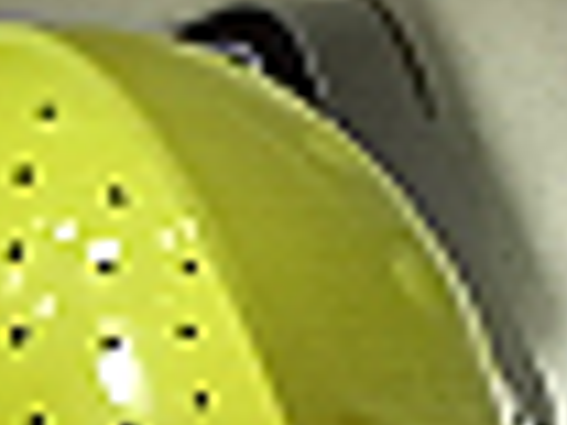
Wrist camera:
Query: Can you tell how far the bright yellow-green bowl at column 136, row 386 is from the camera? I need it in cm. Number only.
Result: 22.0
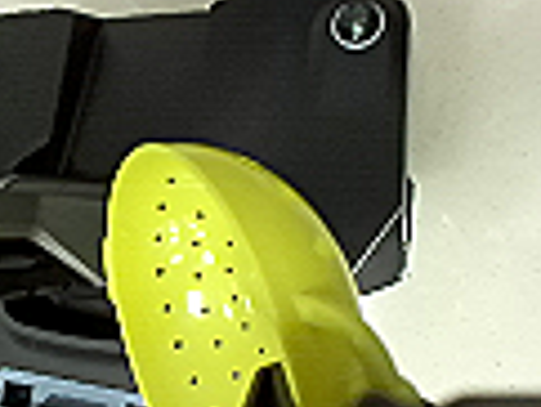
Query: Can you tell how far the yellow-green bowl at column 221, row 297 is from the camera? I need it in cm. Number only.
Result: 20.3
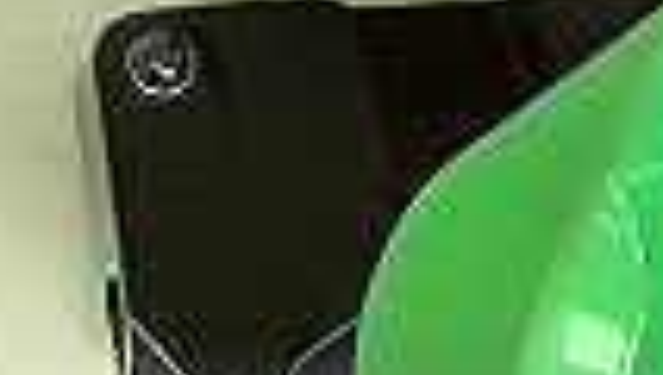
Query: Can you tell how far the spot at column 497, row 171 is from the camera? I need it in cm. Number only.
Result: 12.4
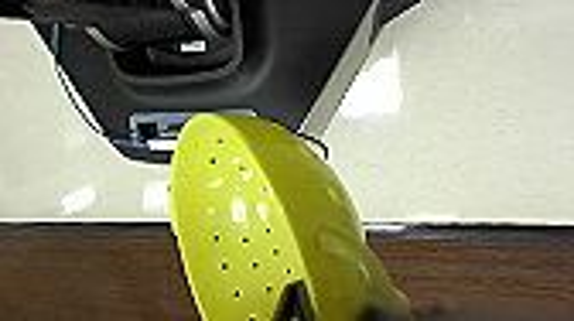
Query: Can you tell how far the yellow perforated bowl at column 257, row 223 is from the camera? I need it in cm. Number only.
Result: 21.4
